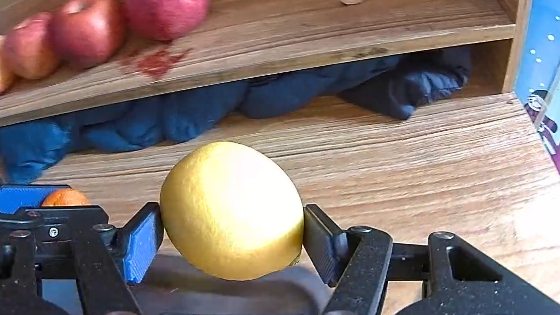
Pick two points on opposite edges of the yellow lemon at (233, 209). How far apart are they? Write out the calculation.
Actual size ≈ 4.9 cm
Opposite edges: (167, 233), (295, 188)
Apparent size = √((295 - 167)² + (233 - 188)²) = 136 px
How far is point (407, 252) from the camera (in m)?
0.092
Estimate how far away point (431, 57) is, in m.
0.254
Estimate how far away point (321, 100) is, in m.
0.311
